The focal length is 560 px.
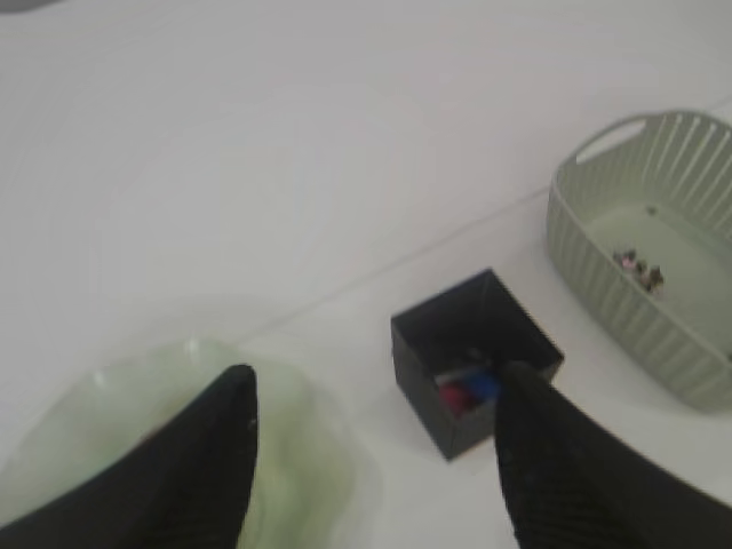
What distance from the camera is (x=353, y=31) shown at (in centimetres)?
65.5

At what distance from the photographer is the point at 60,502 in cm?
7.1

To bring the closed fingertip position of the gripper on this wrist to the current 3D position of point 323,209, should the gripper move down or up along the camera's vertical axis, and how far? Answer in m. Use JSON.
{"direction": "up", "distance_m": 0.074}

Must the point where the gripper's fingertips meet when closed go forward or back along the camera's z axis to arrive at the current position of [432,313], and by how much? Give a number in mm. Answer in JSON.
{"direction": "forward", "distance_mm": 215}

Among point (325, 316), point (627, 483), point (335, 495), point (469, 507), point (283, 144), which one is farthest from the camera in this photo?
point (283, 144)

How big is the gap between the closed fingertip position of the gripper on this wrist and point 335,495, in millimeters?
245

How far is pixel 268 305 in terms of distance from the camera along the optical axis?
18.28 inches

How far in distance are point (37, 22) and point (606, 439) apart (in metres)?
0.837

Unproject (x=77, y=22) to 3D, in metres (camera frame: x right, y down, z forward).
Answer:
(-0.360, -0.290, 0.705)

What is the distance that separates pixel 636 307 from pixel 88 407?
1.188 feet

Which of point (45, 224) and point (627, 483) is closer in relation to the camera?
point (627, 483)

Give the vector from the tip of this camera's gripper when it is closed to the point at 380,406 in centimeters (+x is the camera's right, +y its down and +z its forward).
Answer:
(0.7, 7.8, 28.9)

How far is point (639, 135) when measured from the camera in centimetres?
43.6

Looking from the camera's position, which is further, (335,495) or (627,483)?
(335,495)

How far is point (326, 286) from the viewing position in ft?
1.543

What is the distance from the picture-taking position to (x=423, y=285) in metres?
0.463

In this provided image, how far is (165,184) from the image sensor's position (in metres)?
0.546

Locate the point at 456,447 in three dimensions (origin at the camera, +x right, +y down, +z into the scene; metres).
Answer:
(0.056, 0.120, 0.352)

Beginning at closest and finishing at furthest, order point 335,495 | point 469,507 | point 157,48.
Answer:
point 335,495
point 469,507
point 157,48

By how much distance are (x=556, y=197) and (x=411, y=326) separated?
0.496ft

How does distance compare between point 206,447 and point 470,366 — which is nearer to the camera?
point 206,447

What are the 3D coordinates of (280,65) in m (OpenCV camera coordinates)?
(-0.097, -0.213, 0.632)

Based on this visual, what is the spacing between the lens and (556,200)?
0.398m

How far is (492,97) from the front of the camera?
1.899ft

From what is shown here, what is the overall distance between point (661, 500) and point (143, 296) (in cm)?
46.6

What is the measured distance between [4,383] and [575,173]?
47.2cm

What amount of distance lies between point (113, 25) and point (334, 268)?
0.460 metres
